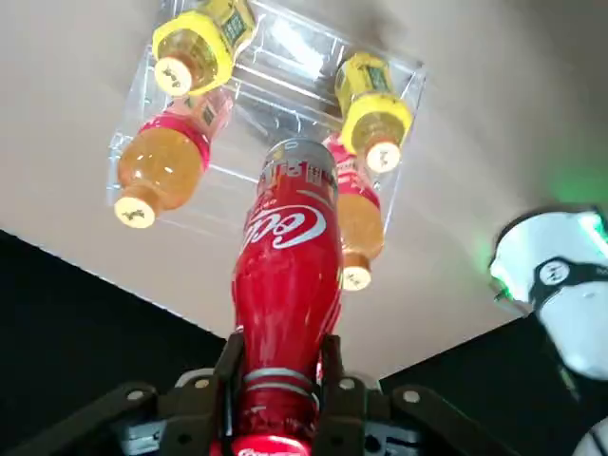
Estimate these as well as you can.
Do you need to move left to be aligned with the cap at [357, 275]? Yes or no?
no
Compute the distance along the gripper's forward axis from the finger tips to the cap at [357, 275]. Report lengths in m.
I'd say 0.149 m.
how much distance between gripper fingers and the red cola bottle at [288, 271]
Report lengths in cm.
Around 3.8 cm to the red cola bottle at [288, 271].
